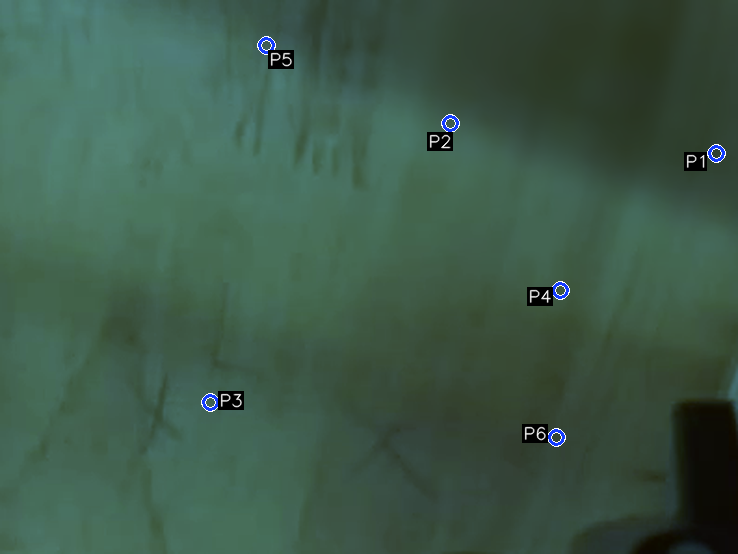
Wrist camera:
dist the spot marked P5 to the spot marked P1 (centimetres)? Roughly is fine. Roughly 7cm.
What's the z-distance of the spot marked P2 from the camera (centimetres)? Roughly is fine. Roughly 22cm.
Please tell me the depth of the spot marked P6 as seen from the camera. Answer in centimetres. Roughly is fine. Roughly 23cm.
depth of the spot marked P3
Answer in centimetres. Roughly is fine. Roughly 24cm.
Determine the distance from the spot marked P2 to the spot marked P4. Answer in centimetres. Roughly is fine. Roughly 3cm.
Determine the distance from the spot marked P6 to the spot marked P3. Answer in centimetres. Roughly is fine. Roughly 6cm.
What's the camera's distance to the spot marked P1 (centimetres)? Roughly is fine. Roughly 21cm.
